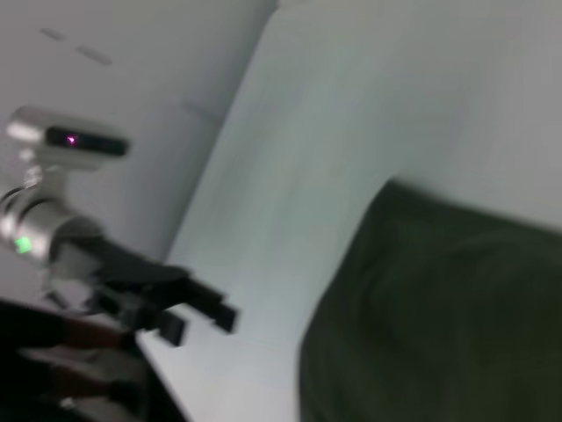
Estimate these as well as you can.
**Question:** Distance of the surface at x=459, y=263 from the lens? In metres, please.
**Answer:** 0.391 m

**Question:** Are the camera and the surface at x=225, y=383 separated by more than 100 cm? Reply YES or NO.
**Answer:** NO

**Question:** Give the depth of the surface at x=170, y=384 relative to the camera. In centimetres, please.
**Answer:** 71.6 cm

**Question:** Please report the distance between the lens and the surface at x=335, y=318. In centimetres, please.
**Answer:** 48.1 cm

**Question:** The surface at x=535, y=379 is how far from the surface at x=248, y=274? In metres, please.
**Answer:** 0.381 m

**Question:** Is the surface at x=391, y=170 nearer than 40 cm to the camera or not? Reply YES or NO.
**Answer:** NO

